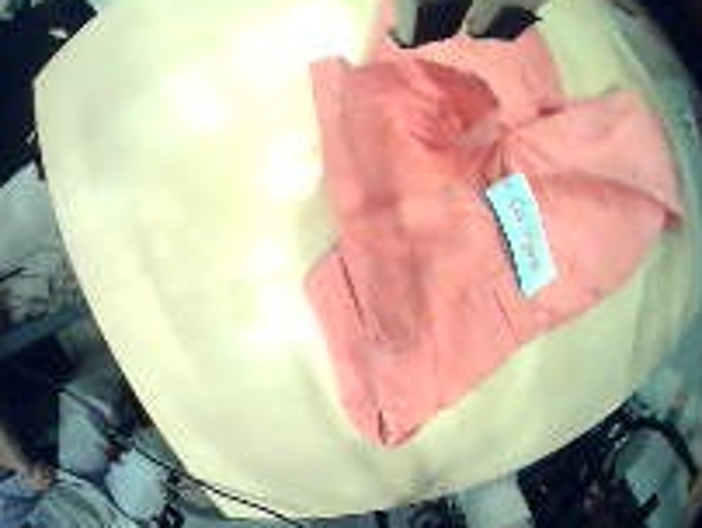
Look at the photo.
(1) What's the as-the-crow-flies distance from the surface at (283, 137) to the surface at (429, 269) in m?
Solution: 0.154
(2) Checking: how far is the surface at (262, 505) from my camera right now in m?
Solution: 0.266
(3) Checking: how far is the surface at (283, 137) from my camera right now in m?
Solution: 0.200
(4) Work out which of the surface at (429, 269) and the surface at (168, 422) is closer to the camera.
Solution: surface at (429, 269)
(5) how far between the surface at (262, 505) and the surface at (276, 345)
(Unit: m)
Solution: 0.286
